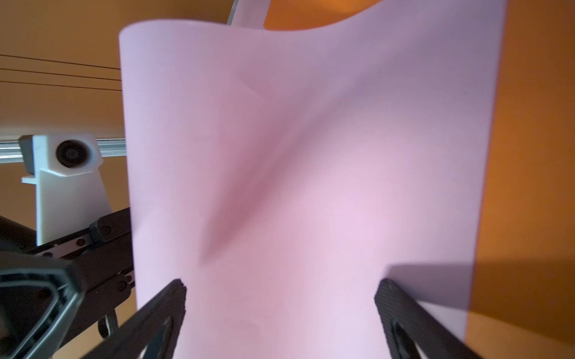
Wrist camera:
the surface at (46,309) to the surface at (419,262) dist	195 mm
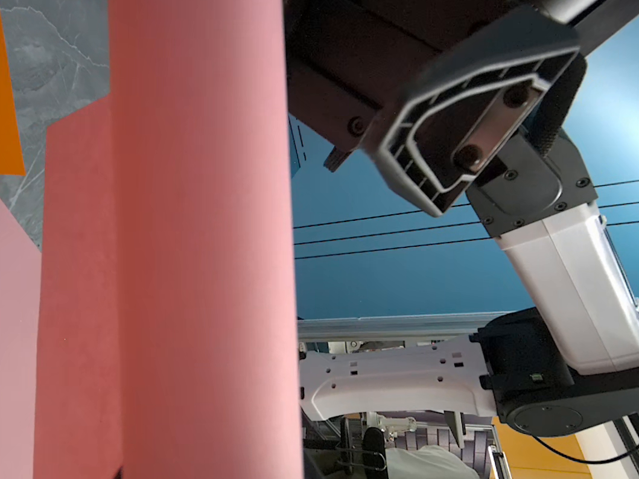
the surface at (85,4) to the surface at (285,254) dist	437 mm
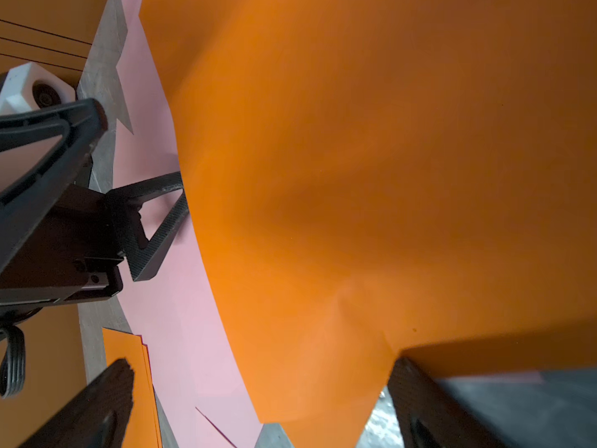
the surface at (116,244) to the surface at (544,236) dist	216 mm
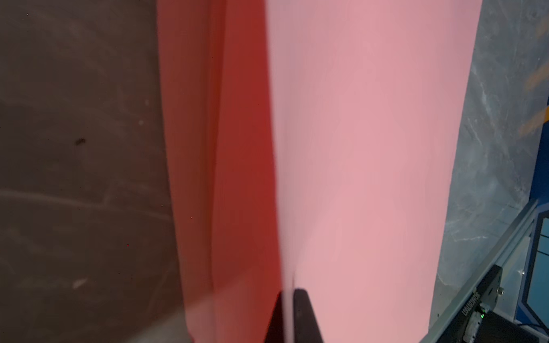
the surface at (471,290) to the surface at (449,295) dist	67 mm
